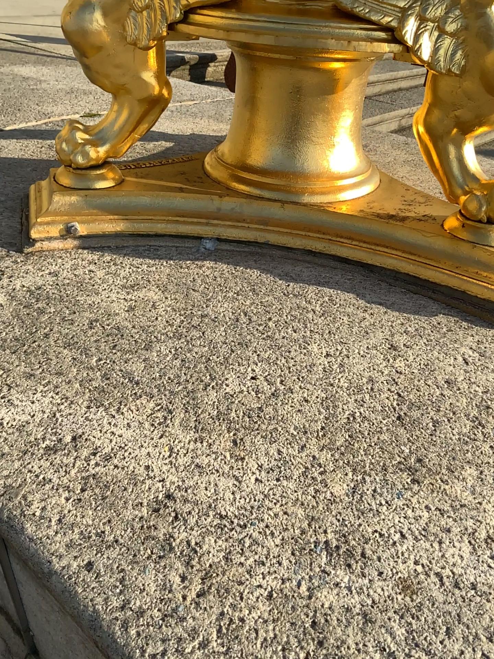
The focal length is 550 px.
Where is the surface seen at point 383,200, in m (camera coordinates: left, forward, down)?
(-0.23, 0.90, -0.20)

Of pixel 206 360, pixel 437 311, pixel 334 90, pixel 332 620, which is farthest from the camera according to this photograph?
pixel 334 90

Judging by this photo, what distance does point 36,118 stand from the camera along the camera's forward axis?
56.1 inches

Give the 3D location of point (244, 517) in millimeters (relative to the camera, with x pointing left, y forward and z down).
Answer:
(1, 468, 167)

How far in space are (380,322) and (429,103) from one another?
1.03 feet

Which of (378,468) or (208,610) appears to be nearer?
(208,610)

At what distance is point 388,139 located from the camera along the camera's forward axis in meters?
1.44

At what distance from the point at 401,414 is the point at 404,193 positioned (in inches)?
19.3

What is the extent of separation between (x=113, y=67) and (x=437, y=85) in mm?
454

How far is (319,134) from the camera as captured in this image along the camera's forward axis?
879mm

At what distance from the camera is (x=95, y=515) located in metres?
0.46

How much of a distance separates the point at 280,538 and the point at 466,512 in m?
0.17

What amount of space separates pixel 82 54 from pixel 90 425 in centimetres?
55

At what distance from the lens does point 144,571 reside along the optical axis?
425mm

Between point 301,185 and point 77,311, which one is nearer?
point 77,311

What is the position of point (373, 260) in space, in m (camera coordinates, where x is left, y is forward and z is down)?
(-0.19, 0.83, -0.09)

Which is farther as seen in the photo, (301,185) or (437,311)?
(301,185)

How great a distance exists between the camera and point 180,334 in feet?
2.22

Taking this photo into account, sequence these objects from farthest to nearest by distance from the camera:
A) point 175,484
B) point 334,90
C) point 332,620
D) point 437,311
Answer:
1. point 334,90
2. point 437,311
3. point 175,484
4. point 332,620

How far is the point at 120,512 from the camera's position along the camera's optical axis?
0.47 metres

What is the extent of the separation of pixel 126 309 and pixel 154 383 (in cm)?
16

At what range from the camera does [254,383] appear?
61 cm

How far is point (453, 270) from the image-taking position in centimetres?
78
